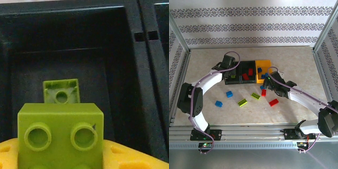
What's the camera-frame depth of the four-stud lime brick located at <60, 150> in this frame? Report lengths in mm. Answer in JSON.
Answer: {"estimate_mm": 74}
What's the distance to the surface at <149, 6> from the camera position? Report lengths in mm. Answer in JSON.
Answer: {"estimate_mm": 159}
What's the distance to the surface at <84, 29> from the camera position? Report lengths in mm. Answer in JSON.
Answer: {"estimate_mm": 183}
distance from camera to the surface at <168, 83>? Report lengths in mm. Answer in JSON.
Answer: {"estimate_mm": 147}
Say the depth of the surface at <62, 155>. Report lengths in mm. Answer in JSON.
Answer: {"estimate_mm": 74}
